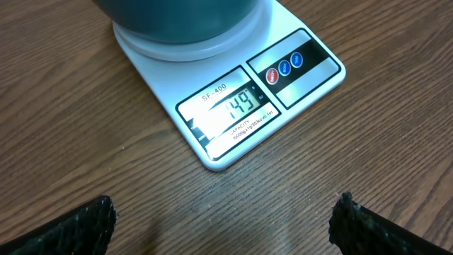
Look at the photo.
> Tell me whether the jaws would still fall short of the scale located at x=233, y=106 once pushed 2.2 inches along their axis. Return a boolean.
true
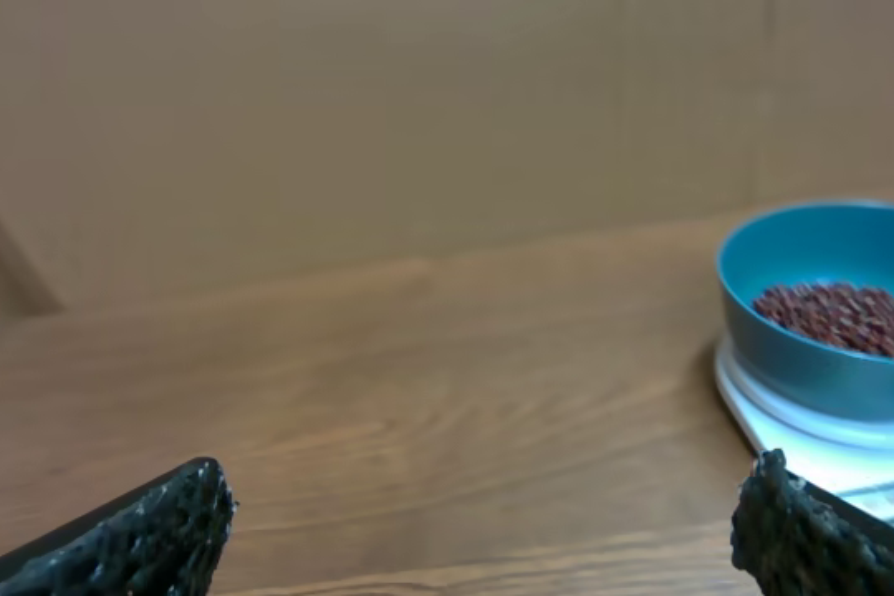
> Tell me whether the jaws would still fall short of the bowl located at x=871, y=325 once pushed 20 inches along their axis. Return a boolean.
false
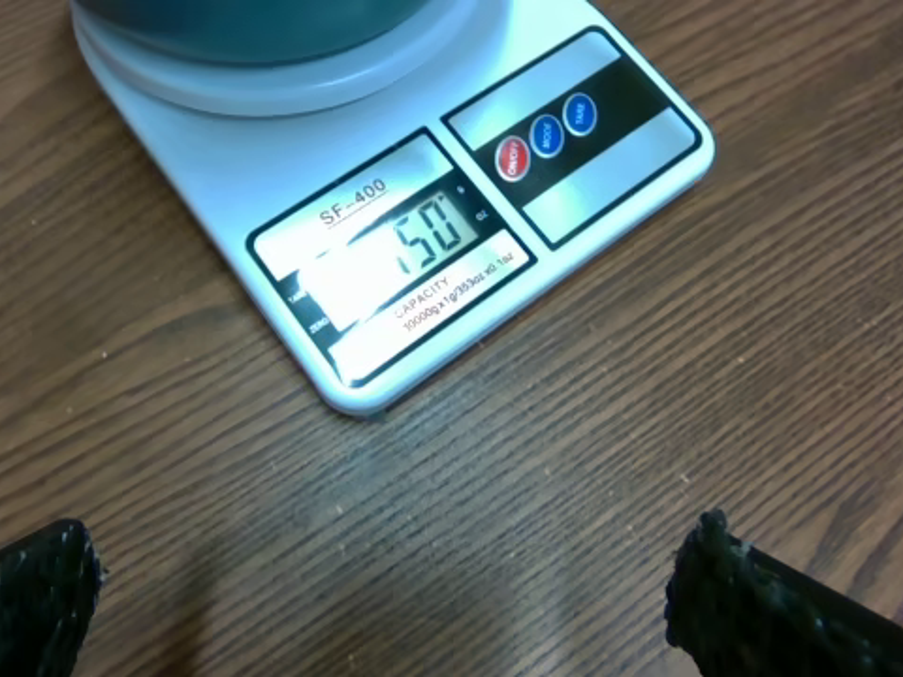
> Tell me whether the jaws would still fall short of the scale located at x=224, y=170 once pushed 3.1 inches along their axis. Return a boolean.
true
